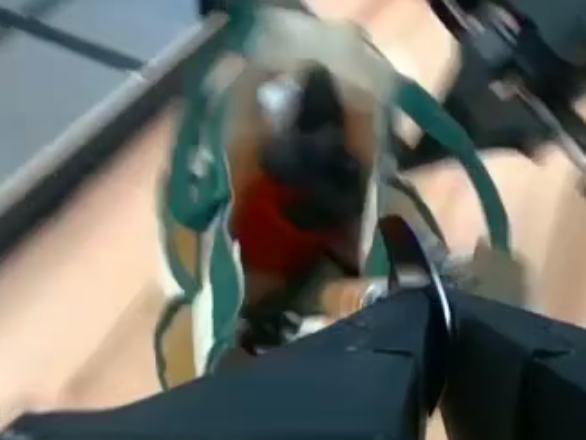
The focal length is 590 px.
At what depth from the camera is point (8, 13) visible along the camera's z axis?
2.223 metres

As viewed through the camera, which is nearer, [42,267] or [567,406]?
[567,406]

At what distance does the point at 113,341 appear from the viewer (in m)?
0.365

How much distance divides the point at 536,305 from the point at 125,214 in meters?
0.285

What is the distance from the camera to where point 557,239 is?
40.0 centimetres

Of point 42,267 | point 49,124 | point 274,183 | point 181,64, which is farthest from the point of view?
point 49,124

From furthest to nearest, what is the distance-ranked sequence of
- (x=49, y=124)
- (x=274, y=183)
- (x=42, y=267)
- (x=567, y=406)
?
(x=49, y=124) > (x=42, y=267) > (x=274, y=183) > (x=567, y=406)

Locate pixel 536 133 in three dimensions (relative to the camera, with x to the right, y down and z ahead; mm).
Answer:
(124, -44, 284)

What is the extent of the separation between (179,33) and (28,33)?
1.649 feet

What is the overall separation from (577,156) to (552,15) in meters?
0.074

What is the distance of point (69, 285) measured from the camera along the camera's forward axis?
389 millimetres

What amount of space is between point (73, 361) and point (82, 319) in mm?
27

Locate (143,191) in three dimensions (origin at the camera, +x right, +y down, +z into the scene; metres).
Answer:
(-0.104, -0.021, 0.437)

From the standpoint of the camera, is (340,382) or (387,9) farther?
(387,9)

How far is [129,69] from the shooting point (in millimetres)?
2006

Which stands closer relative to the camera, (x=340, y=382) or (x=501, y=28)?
(x=340, y=382)

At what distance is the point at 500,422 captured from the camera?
0.072 meters

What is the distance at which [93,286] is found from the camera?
1.275 feet

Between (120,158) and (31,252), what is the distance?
94 millimetres

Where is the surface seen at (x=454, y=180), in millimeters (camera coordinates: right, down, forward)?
(125, -31, 440)

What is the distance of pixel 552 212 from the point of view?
16.37 inches

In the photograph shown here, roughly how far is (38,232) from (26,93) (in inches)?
66.21

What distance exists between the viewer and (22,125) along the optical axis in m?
1.826
